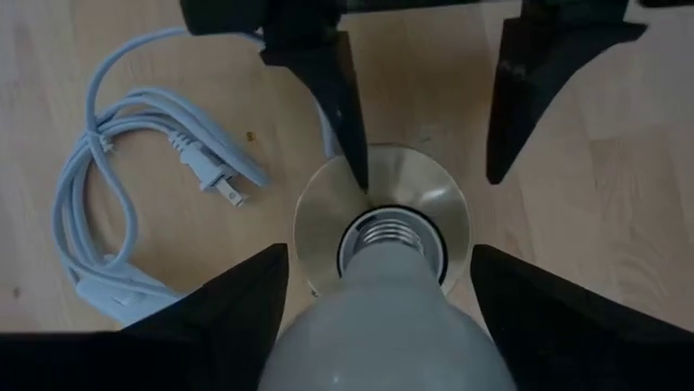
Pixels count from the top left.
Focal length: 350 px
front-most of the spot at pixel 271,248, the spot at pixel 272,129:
the spot at pixel 271,248
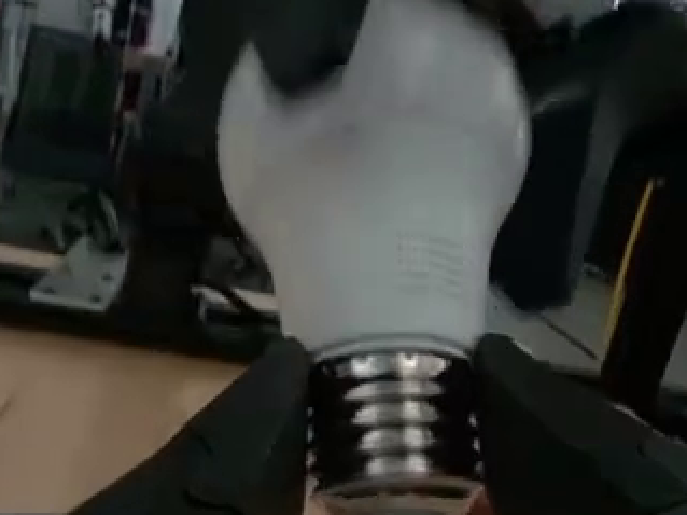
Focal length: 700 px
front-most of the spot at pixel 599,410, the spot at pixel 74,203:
the spot at pixel 599,410
